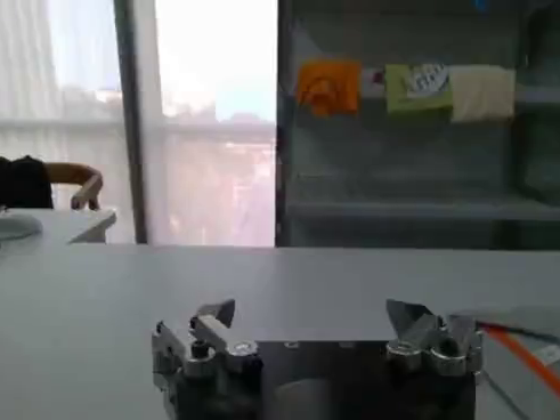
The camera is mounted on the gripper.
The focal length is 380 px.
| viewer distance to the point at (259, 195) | 1.8m. |
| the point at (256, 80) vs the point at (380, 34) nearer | The point at (380, 34). |
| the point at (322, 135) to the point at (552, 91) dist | 0.8m. |
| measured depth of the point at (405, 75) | 1.1m. |
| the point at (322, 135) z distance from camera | 1.5m. |
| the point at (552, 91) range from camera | 1.1m. |
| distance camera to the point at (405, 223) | 1.5m. |
